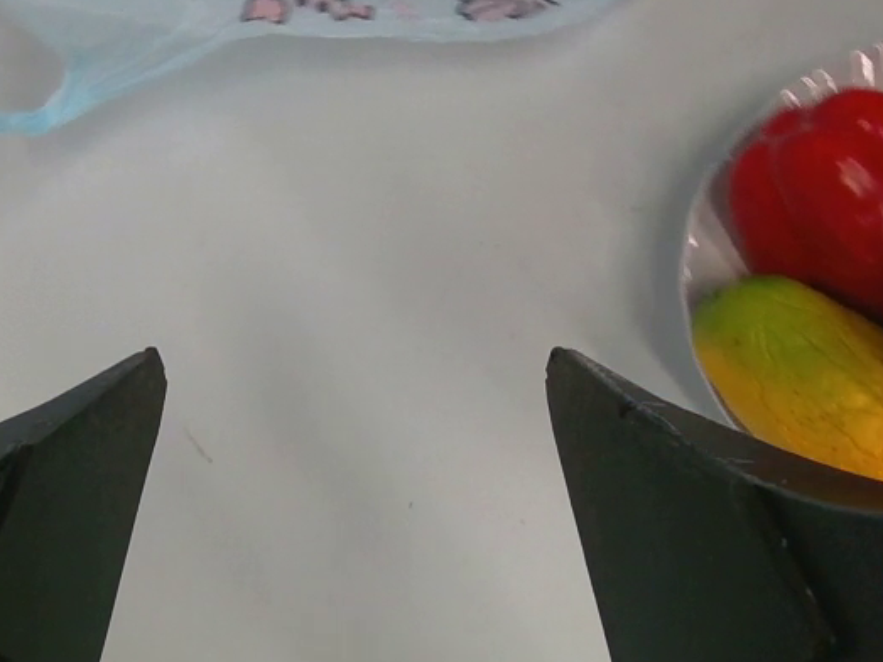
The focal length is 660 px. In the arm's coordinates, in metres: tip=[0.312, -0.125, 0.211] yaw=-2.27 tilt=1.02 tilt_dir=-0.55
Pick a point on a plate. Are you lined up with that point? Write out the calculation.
Plate: at (713, 264)
Where the gripper would land, going straight down: (450, 364)
Gap right in the picture ≈ 0.118 m
Gap up in the picture ≈ 0.042 m
Picture right, in the arm's axes = (cos(yaw), sin(yaw)) = (cos(-2.27), sin(-2.27)) = (-0.644, -0.765)
Picture up, in the arm's axes = (-sin(yaw), cos(yaw)) = (0.765, -0.644)
Move = gap right × picture right + gap up × picture up = 0.118 × (-0.644, -0.765) + 0.042 × (0.765, -0.644) = (-0.044, -0.117) m
Target = tip + move = (0.312, -0.125) + (-0.044, -0.117) = (0.268, -0.242) m
Length of the move = √((-0.044)² + (-0.117)²) = 0.125 m
Lined up (within 0.02 m)? 0.125 ≥ 0.02, so no
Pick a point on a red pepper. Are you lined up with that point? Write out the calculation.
Red pepper: at (814, 173)
Where the gripper would land, going straight down: (450, 364)
Gap right in the picture ≈ 0.138 m
Gap up in the picture ≈ 0.064 m
Picture right, in the arm's axes = (cos(yaw), sin(yaw)) = (cos(-2.27), sin(-2.27)) = (-0.644, -0.765)
Picture up, in the arm's axes = (-sin(yaw), cos(yaw)) = (0.765, -0.644)
Move = gap right × picture right + gap up × picture up = 0.138 × (-0.644, -0.765) + 0.064 × (0.765, -0.644) = (-0.040, -0.147) m
Target = tip + move = (0.312, -0.125) + (-0.040, -0.147) = (0.272, -0.272) m
Length of the move = √((-0.040)² + (-0.147)²) = 0.152 m
Lined up (within 0.02 m)? 0.152 ≥ 0.02, so no
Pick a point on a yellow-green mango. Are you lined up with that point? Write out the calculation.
Yellow-green mango: at (802, 367)
Where the gripper would land, going straight down: (450, 364)
Gap right in the picture ≈ 0.132 m
Gap up in the picture ≈ -0.003 m
Picture right, in the arm's axes = (cos(yaw), sin(yaw)) = (cos(-2.27), sin(-2.27)) = (-0.644, -0.765)
Picture up, in the arm's axes = (-sin(yaw), cos(yaw)) = (0.765, -0.644)
Move = gap right × picture right + gap up × picture up = 0.132 × (-0.644, -0.765) + (-0.003) × (0.765, -0.644) = (-0.087, -0.099) m
Target = tip + move = (0.312, -0.125) + (-0.087, -0.099) = (0.225, -0.224) m
Length of the move = √((-0.087)² + (-0.099)²) = 0.132 m
Lined up (within 0.02 m)? 0.132 ≥ 0.02, so no
